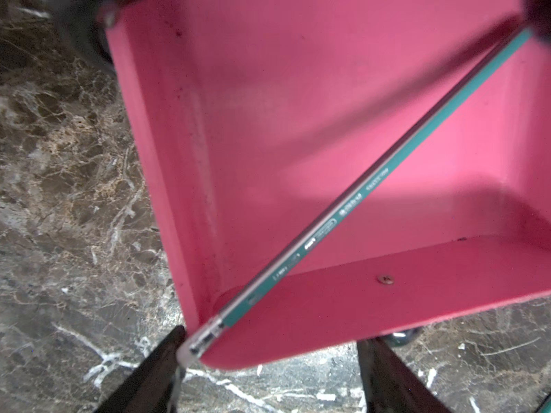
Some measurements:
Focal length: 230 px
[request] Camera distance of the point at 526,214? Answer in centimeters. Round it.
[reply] ~13 centimeters
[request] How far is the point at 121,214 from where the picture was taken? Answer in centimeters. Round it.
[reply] ~17 centimeters
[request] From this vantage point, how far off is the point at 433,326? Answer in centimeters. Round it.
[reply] ~22 centimeters
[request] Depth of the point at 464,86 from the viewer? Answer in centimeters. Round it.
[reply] ~10 centimeters
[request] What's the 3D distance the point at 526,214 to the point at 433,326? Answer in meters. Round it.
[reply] ~0.13 meters
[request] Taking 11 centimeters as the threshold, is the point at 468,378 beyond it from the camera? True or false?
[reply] true
